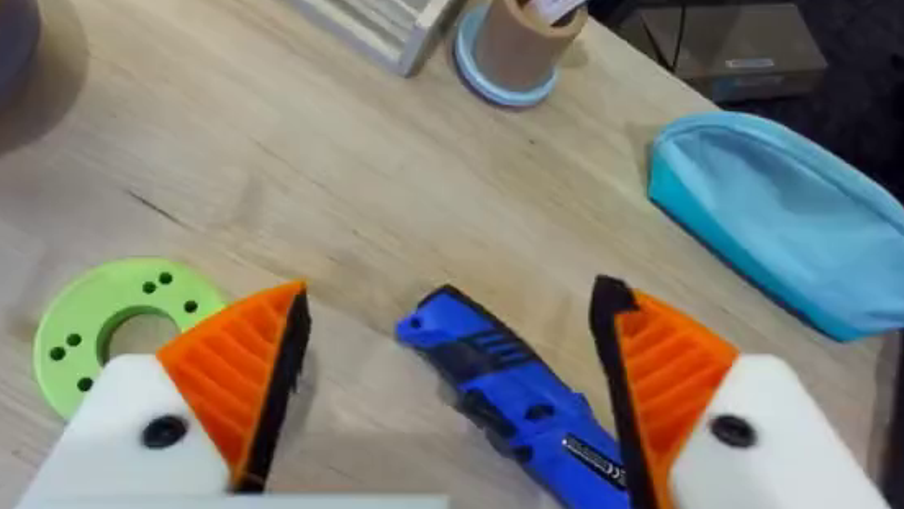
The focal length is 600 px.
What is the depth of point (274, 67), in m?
0.37
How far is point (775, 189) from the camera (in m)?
0.40
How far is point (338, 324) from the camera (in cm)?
34.1
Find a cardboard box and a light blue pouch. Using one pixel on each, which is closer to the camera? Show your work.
Cardboard box: pixel (749, 58), depth ≈ 174.3 cm
Light blue pouch: pixel (785, 210), depth ≈ 40.9 cm
Comparison: 40.9 < 174.3
Closer: light blue pouch
